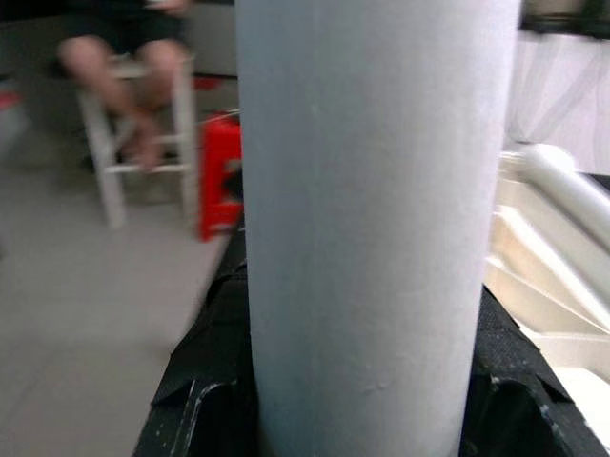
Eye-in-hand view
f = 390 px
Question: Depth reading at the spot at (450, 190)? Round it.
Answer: 5 cm

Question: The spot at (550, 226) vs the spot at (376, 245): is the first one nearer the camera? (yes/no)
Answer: no

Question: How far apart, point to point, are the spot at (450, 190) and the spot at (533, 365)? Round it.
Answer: 3 cm

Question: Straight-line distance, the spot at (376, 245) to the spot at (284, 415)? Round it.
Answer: 3 cm

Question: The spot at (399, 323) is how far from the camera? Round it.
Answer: 5 cm

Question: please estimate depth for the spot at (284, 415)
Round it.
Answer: 6 cm

